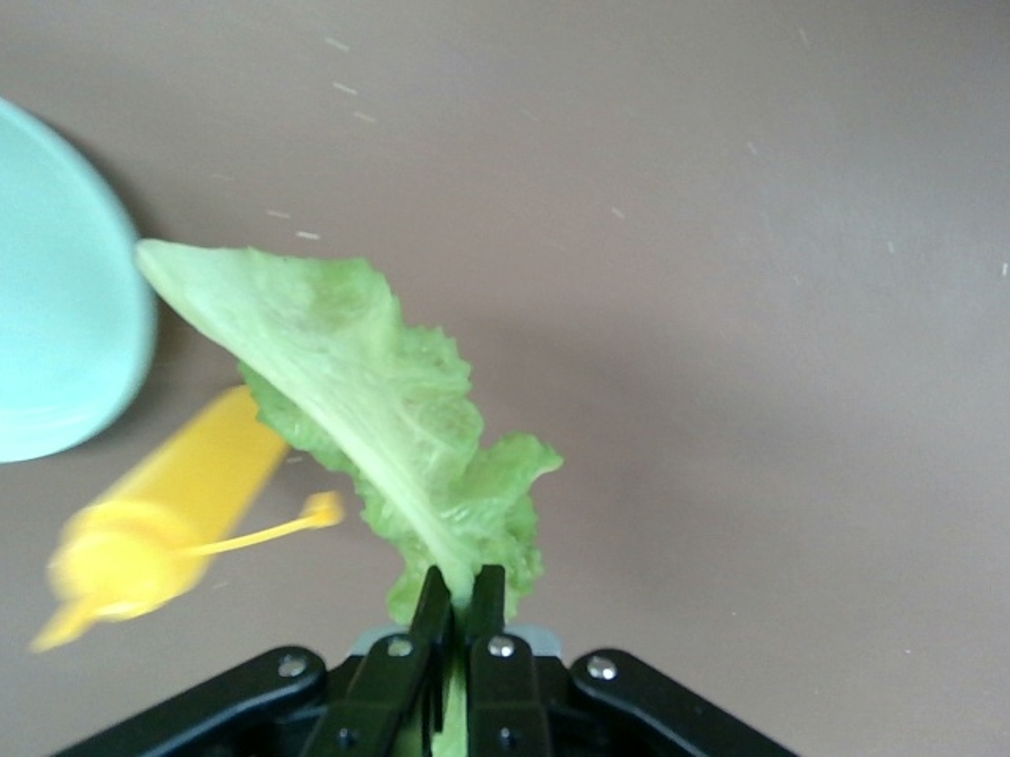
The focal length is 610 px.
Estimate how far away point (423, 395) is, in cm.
13.8
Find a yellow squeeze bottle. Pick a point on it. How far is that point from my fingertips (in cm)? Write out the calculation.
Where the fingertips would meet: at (469, 603), depth ≈ 16.4 cm
Yellow squeeze bottle: at (138, 548), depth ≈ 20.3 cm
Ahead = object depth - fingertip depth = 20.3 - 16.4 = 3.9 cm
Right of the fingertips ≈ -11.4 cm
Down from the fingertips ≈ -0.4 cm
Distance = sqrt(ahead^2 + right^2 + down^2) = sqrt(3.9^2 + (-11.4)^2 + (-0.4)^2) = 12.1 cm
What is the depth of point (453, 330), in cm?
34.8
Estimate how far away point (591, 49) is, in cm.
30.3
